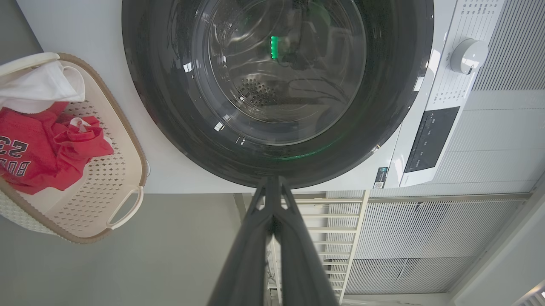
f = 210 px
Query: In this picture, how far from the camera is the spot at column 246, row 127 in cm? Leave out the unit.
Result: 46.2
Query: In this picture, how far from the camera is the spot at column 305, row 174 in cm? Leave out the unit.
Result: 46.7
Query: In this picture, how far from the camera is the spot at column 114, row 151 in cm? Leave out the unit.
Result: 43.8
